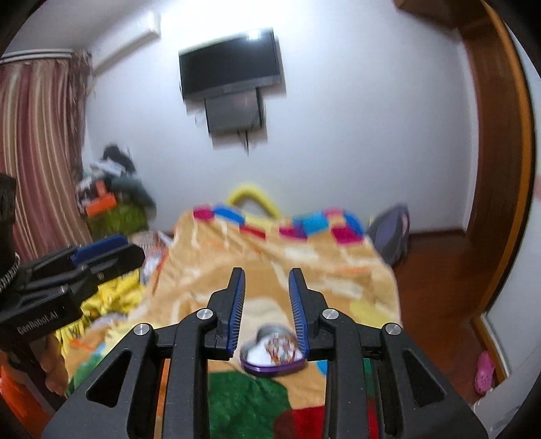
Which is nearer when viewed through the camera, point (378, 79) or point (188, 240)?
point (188, 240)

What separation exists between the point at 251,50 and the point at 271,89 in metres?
0.34

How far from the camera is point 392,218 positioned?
4.144 ft

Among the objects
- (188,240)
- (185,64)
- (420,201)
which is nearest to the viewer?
(188,240)

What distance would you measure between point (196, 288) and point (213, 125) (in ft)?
3.98

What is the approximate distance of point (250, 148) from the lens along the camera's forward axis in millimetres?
1435

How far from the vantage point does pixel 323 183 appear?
1454mm

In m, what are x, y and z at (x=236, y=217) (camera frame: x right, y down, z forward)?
(-0.117, -0.023, 0.884)

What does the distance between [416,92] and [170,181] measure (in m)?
2.12

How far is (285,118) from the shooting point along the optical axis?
4.287ft

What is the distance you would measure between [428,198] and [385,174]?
49.3 cm

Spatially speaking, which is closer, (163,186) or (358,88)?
(358,88)

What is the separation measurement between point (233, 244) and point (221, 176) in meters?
0.95

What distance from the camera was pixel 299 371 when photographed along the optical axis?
263mm

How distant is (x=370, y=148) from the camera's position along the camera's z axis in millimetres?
1281

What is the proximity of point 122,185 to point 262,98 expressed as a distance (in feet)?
4.28

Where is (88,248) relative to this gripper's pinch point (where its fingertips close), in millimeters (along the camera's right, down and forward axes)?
(-157, -14, 8)

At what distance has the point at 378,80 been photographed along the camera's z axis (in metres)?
1.05

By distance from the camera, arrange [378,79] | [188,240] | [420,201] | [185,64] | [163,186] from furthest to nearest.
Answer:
[163,186], [420,201], [185,64], [378,79], [188,240]

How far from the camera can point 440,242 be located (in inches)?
54.50

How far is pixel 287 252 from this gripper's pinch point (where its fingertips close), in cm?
60.0

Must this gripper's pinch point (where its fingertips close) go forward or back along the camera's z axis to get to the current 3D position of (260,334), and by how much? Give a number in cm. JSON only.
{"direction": "forward", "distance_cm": 20.0}

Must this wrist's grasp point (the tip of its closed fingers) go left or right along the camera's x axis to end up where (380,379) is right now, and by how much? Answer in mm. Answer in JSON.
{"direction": "right", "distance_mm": 40}

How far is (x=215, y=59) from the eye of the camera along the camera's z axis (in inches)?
43.78

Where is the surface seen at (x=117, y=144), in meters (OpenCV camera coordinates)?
(-1.408, -0.768, 1.550)

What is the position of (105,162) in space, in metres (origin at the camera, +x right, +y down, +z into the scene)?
(-1.417, -0.542, 1.417)

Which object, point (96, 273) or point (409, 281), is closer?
point (96, 273)
